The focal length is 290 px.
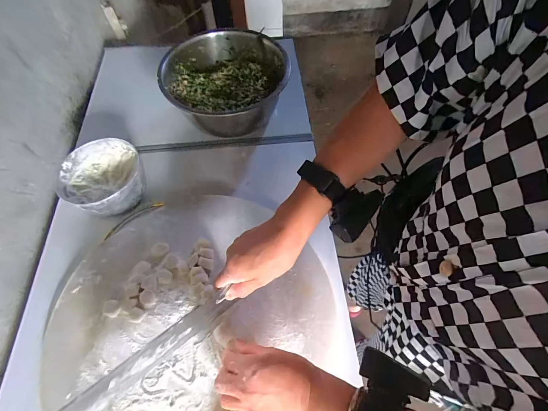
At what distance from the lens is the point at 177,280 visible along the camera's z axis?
479 mm

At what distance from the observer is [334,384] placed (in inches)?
13.02

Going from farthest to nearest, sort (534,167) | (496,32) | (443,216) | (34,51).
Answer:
(34,51) → (443,216) → (496,32) → (534,167)

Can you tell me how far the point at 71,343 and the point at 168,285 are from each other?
0.157m

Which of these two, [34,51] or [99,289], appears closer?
[99,289]

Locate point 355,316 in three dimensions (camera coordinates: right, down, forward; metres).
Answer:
(0.354, 0.479, 1.241)

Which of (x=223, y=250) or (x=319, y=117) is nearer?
(x=223, y=250)

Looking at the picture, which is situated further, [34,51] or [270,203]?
[34,51]

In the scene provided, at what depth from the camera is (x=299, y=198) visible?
0.346 meters

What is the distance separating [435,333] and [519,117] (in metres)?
0.209

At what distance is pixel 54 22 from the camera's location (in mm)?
709

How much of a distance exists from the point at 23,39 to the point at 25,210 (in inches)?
14.39

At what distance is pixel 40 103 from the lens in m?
0.645

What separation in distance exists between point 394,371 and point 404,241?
0.146 m

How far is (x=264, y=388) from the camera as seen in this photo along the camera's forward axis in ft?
1.100

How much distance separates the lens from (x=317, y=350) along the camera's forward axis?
16.67 inches

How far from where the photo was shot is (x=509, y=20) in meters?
0.197

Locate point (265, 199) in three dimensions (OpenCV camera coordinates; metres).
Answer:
(-0.016, -0.011, 0.560)

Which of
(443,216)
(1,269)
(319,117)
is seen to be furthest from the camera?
(319,117)

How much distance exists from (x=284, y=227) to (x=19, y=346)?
486 mm

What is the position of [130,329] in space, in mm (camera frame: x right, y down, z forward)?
(-220, 190, 441)

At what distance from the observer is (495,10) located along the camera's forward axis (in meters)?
0.201

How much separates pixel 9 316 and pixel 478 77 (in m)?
0.760
